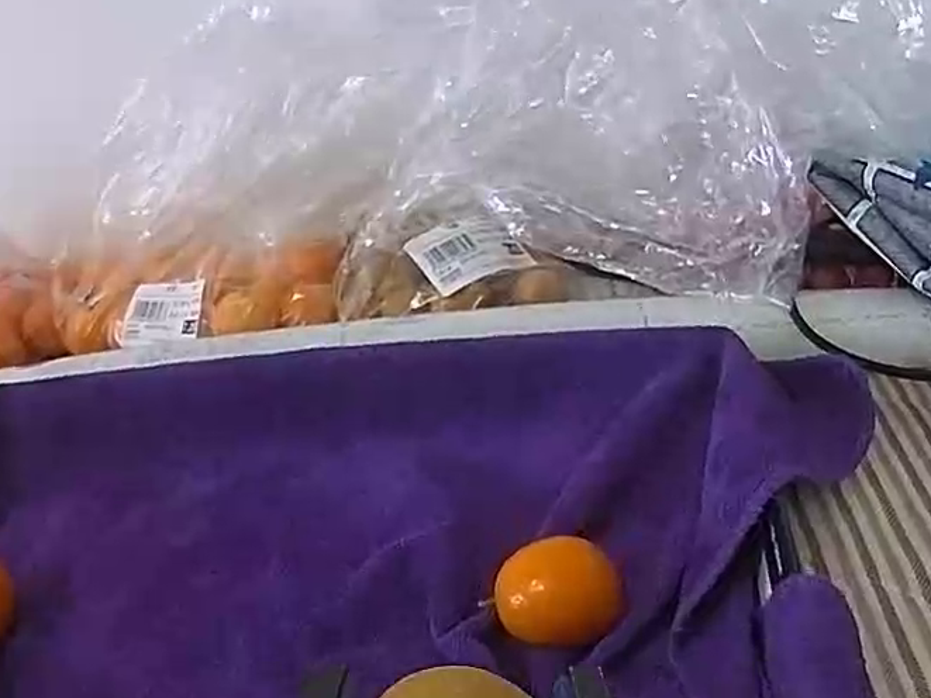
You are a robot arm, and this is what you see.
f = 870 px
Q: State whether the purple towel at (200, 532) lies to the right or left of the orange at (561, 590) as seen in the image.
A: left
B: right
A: A
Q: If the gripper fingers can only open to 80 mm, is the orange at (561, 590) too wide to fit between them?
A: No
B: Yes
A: A
